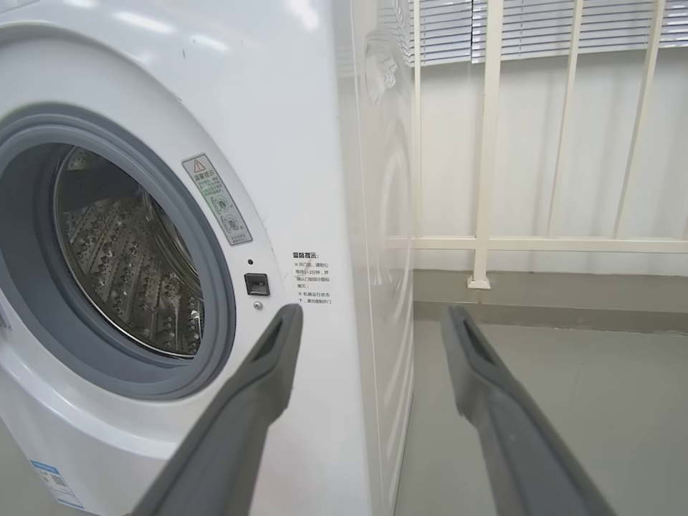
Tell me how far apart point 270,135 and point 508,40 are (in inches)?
41.49

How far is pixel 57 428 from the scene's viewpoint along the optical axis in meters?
0.501

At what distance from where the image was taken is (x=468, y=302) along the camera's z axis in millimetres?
1112

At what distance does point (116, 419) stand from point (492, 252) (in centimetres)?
123.7

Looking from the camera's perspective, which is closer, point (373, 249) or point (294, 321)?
point (294, 321)

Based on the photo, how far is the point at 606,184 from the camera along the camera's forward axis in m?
1.093

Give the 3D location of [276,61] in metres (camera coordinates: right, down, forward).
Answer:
(-0.046, -0.134, 0.252)

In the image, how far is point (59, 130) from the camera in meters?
0.340

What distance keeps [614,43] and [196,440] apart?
1.326m

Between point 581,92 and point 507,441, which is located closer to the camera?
point 507,441

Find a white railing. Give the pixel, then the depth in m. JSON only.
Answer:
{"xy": [490, 143], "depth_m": 1.058}

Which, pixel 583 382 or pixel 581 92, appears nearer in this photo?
pixel 583 382

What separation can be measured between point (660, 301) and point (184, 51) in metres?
1.346

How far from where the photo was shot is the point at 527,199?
1.190m

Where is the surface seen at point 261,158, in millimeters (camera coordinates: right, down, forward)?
(-62, -75, 277)

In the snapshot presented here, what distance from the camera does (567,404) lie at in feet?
2.497

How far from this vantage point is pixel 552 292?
1.132 m

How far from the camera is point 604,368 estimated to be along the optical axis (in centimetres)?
86.2
